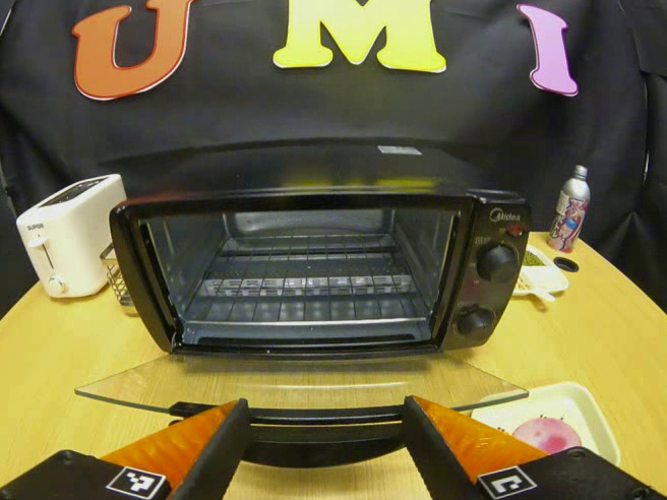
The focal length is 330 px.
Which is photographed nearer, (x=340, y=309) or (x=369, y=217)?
(x=340, y=309)

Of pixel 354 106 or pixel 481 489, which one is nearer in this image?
pixel 481 489

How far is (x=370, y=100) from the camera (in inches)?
21.22

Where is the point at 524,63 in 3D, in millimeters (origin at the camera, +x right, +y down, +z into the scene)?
(409, -467, 501)

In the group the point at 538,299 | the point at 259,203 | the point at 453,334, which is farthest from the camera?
the point at 538,299

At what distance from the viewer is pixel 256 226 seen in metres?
0.43

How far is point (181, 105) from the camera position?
1.657ft

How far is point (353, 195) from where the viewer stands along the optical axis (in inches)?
8.39

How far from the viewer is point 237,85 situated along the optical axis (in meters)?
0.51

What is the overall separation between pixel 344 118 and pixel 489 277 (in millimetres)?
448

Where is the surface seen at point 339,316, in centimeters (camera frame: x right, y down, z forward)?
(0.5, 7.0, 29.7)

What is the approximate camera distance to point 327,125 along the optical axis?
1.812ft

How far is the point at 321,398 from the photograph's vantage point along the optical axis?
0.26m

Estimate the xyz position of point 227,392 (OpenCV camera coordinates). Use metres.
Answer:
(-0.097, 0.146, 0.258)

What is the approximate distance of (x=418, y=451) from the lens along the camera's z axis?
107 millimetres

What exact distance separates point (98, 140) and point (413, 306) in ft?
2.21

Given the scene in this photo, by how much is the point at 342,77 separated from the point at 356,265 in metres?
0.41

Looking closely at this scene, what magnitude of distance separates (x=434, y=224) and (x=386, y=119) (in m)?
0.38

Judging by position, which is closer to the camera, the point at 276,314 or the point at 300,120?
the point at 276,314

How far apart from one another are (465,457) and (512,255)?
184 millimetres

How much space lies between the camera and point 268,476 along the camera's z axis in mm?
184

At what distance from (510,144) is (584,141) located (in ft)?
0.77

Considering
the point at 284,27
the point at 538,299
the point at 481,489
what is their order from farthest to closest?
the point at 284,27 > the point at 538,299 > the point at 481,489
